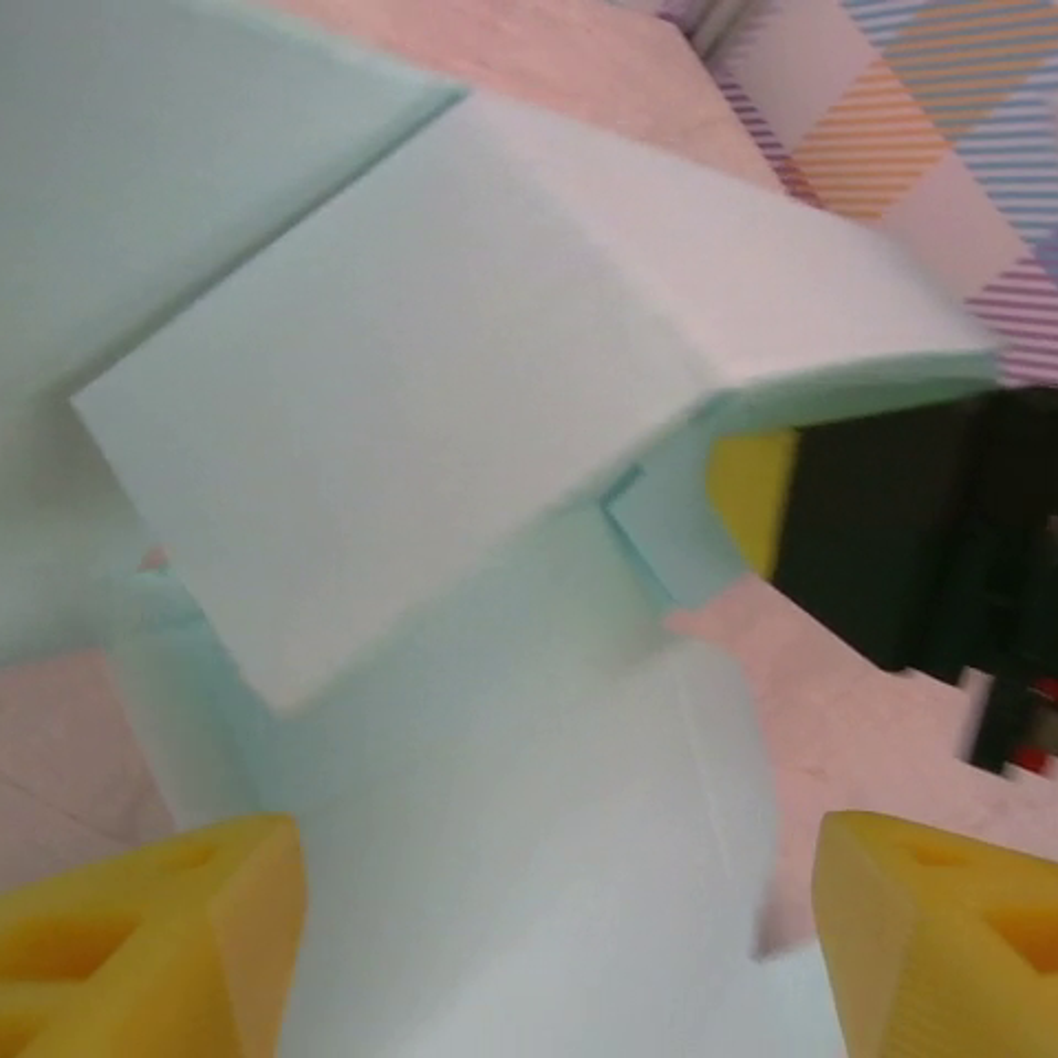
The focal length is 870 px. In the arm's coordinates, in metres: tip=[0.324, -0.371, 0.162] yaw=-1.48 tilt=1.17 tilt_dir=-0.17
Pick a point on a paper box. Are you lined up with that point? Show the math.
Paper box: at (457, 375)
Spot straight below the gripper: (220, 1020)
Error right in the picture ≈ -0.032 m (measured parallel to the ground, though from here the point appears right of the landing spot)
Error up in the picture ≈ 0.023 m
Picture right, in the arm's axes = (cos(yaw), sin(yaw)) = (cos(-1.48), sin(-1.48)) = (0.091, -0.996)
Picture up, in the arm's axes = (-sin(yaw), cos(yaw)) = (0.996, 0.091)
Move = error right × picture right + error up × picture up = -0.032 × (0.091, -0.996) + 0.023 × (0.996, 0.091) = (0.020, 0.034) m
Goal = tip + move = (0.324, -0.371) + (0.020, 0.034) = (0.344, -0.337) m
Distance to move = √(0.020² + 0.034²) = 0.039 m
Lined up (within 0.02 m)? 0.039 ≥ 0.02, so no
